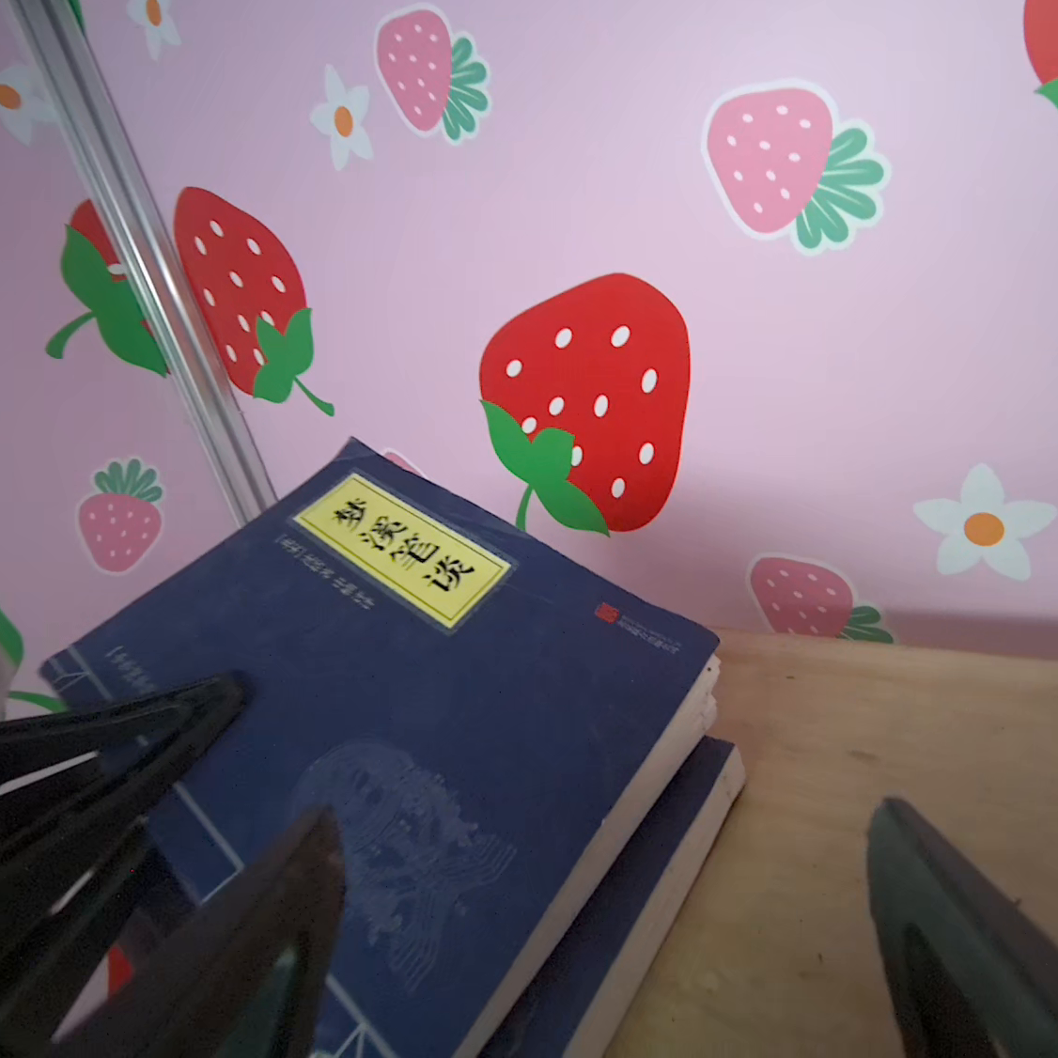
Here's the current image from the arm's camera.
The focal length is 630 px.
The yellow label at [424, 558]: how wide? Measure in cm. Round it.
Roughly 3 centimeters.
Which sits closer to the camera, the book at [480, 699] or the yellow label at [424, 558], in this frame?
The closer one is the book.
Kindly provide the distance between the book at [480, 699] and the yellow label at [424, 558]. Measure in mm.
It comes to 58 millimeters.
